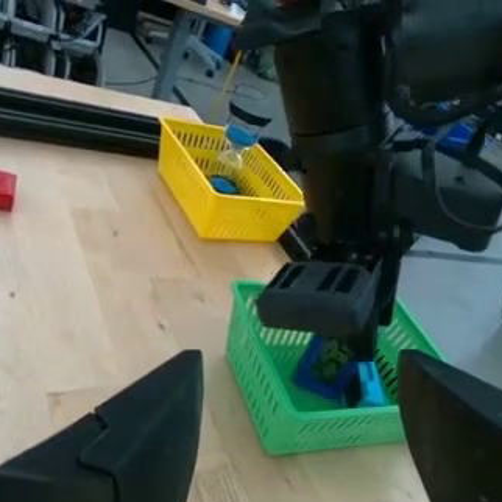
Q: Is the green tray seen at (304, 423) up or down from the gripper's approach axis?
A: Down
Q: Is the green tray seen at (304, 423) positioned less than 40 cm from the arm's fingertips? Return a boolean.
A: True
